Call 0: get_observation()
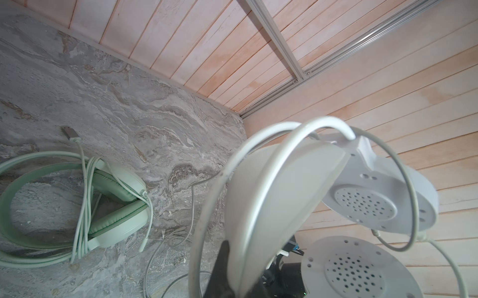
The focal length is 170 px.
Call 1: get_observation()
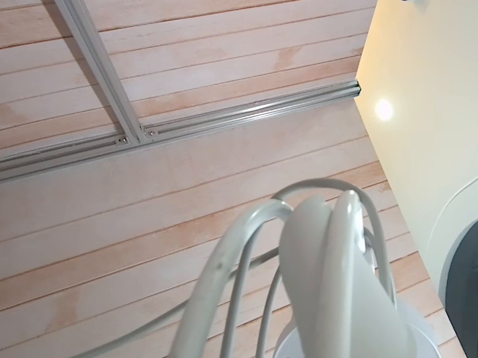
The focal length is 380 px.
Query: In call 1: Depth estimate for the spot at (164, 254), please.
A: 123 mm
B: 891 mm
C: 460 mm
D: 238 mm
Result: B
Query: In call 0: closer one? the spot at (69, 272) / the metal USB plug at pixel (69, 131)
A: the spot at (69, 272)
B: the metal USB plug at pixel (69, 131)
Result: A
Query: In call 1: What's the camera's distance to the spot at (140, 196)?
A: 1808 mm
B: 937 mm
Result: B
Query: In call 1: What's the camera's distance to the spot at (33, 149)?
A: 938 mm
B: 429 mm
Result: A
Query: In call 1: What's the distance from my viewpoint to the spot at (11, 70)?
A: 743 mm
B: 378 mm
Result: A
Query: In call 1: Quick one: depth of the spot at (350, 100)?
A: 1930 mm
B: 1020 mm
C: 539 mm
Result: B
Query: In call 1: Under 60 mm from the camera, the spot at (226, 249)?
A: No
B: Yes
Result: A
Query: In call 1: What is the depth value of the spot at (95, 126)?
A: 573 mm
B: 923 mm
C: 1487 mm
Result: B
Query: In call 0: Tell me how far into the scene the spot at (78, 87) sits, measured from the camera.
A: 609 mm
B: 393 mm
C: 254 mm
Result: B
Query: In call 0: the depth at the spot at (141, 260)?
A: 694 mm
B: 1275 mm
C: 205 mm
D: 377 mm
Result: D
